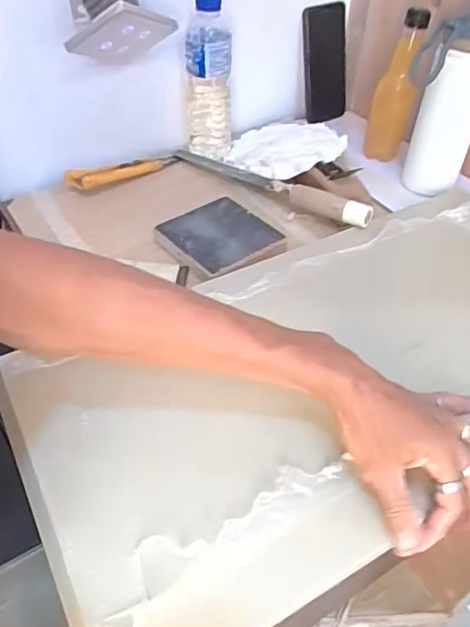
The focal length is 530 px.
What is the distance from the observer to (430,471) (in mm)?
363

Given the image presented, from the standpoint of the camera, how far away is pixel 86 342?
1.111 feet

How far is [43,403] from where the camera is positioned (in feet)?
1.475

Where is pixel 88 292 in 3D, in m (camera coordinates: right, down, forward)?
(-0.091, -0.013, 0.324)

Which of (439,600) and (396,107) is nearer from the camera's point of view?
(396,107)

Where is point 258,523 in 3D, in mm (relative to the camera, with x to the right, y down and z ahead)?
(17, 148, 368)

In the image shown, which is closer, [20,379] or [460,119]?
[20,379]

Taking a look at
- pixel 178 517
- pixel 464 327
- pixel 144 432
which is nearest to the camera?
pixel 178 517

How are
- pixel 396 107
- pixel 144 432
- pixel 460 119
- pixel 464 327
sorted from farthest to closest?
pixel 396 107 → pixel 460 119 → pixel 464 327 → pixel 144 432

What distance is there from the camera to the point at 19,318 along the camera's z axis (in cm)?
31.7

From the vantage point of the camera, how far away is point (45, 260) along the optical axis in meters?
0.321

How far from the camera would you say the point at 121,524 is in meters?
0.372

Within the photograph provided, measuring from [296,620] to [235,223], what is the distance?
2.859 feet

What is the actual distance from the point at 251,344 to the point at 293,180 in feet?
1.391

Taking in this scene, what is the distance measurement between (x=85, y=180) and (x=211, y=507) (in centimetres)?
50.1

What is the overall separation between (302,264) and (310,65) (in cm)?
49.3

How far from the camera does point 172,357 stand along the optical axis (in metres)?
0.354

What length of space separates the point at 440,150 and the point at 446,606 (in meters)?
1.060

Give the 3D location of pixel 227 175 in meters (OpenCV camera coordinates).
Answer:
(-0.011, -0.200, 0.765)

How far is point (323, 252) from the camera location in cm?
59.9

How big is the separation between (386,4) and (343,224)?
0.424 m

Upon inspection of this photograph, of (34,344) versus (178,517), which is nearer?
(34,344)

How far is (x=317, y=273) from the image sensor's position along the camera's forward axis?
1.861 ft
